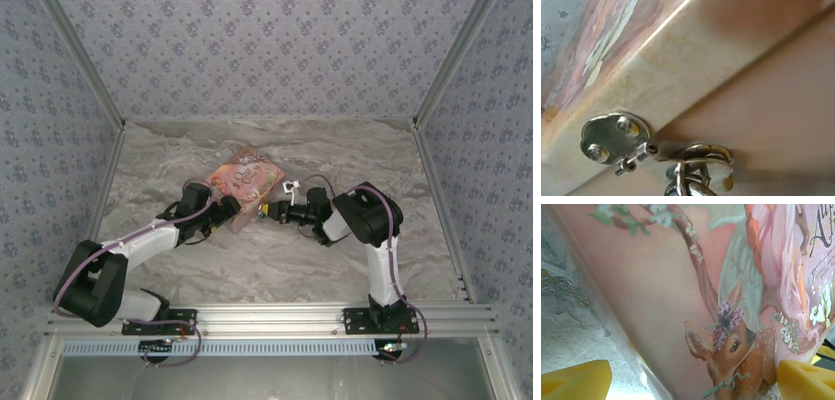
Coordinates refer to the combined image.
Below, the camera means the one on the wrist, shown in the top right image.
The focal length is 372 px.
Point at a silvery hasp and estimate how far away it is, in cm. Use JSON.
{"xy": [613, 134], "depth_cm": 7.6}
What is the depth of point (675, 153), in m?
0.089
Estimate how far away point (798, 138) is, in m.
0.079
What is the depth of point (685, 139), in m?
0.084
